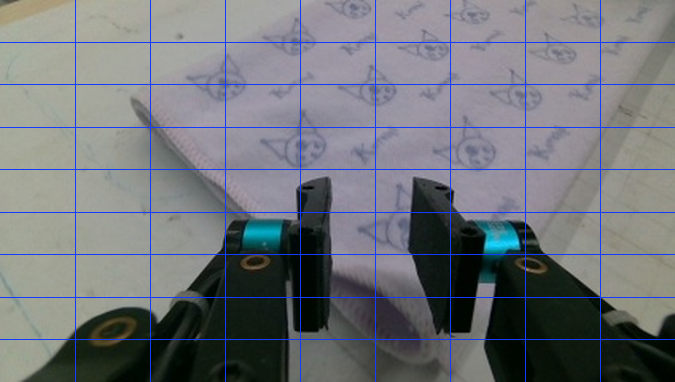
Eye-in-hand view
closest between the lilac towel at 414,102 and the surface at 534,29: lilac towel at 414,102
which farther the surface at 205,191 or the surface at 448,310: surface at 205,191
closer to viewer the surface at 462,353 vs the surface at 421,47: surface at 462,353
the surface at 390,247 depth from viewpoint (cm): 12.0
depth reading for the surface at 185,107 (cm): 16.7
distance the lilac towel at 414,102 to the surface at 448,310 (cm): 12.6
